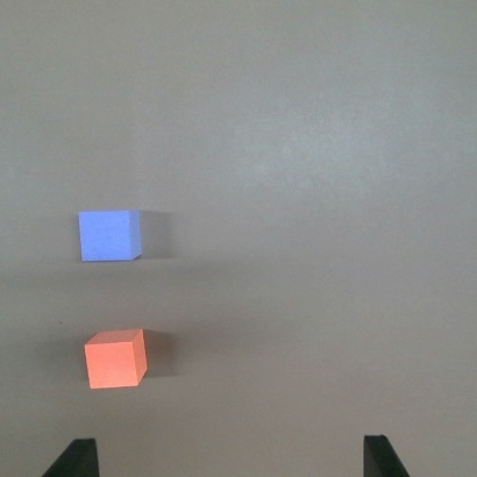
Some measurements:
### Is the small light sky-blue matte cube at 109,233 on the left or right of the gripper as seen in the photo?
left

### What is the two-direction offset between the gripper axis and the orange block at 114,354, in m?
0.172m left, 0.081m down

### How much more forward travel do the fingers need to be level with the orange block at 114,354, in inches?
15.9in

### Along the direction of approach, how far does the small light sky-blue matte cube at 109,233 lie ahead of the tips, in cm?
39.3cm

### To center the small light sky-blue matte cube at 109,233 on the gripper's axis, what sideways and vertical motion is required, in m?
0.169m left, 0.073m up

